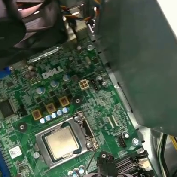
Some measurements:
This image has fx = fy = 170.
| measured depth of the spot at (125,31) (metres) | 0.13 |
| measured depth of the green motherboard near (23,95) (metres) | 0.21 |
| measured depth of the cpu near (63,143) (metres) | 0.20 |
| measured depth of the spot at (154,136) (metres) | 0.22 |
